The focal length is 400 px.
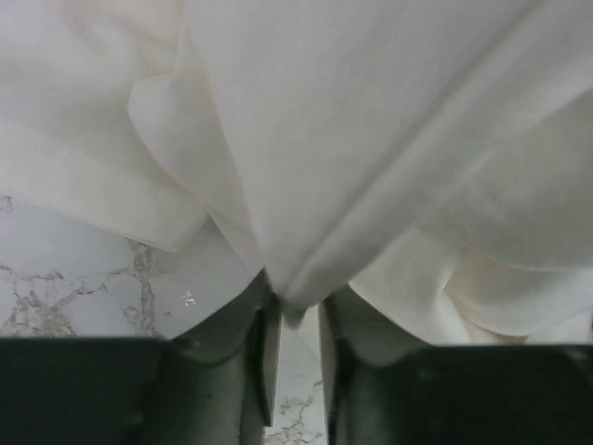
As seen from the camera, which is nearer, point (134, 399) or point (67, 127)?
point (134, 399)

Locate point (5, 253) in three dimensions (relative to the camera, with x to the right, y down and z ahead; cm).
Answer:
(-10.5, 1.1, 14.3)

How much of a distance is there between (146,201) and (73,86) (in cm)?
5.7

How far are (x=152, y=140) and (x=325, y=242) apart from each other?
0.090 m

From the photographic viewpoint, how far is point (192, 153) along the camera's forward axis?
0.148m

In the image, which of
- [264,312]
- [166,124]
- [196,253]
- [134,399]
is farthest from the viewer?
[196,253]

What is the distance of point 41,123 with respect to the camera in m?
0.157

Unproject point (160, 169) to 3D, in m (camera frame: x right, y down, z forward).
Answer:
(-0.058, -0.022, 0.169)

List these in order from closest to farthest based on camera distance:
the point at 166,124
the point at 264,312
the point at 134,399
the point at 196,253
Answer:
the point at 134,399 < the point at 264,312 < the point at 166,124 < the point at 196,253

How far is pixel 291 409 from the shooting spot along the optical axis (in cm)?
16.5

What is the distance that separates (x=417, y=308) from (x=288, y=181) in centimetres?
7.6

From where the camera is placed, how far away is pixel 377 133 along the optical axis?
3.35 inches

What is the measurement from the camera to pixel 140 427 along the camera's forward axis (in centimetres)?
3.0

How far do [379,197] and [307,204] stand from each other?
0.067ft

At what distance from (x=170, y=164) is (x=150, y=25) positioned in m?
0.076

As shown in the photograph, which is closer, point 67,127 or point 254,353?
point 254,353

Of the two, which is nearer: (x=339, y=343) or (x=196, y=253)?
(x=339, y=343)

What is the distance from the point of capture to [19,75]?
159mm

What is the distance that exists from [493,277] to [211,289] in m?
0.107

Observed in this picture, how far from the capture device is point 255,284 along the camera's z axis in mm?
116

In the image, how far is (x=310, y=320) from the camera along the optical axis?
17.6cm

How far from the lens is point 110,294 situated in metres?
0.152

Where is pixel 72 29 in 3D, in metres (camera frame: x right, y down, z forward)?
(-0.096, -0.083, 0.170)
